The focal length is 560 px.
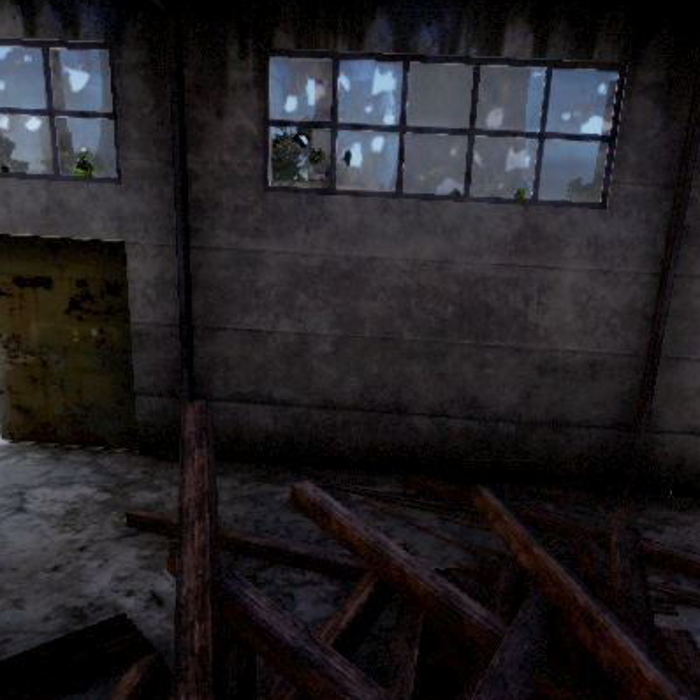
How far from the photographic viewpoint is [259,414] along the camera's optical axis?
1037 centimetres

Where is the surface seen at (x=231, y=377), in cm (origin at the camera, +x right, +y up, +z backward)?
(-211, -54, -1035)

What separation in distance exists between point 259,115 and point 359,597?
7.81 m

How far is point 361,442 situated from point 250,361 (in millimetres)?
2460

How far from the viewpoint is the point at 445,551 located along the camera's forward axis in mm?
7394

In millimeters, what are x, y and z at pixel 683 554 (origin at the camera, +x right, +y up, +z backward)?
(4469, -2747, -6965)

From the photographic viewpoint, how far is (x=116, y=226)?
10.2m

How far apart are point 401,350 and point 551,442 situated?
3130mm

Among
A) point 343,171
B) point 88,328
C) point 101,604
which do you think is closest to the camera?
point 101,604

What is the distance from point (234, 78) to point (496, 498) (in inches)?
302

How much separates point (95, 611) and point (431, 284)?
673cm

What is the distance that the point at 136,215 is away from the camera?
10.2m

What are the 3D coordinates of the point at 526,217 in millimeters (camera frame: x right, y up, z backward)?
(2889, 2110, -9238)

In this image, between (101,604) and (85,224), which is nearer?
(101,604)

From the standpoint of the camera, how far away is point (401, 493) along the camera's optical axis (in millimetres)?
9345

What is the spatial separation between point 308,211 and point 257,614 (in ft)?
23.7

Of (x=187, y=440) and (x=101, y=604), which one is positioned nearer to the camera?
(x=187, y=440)

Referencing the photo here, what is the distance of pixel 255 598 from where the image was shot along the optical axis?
13.0 ft

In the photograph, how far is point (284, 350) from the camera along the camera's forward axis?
33.3 feet

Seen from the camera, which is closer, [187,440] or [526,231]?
[187,440]

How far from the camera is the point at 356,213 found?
9.63m

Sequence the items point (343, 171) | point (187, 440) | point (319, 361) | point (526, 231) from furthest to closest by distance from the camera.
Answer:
point (343, 171)
point (319, 361)
point (526, 231)
point (187, 440)

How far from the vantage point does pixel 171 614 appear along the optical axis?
5935 millimetres
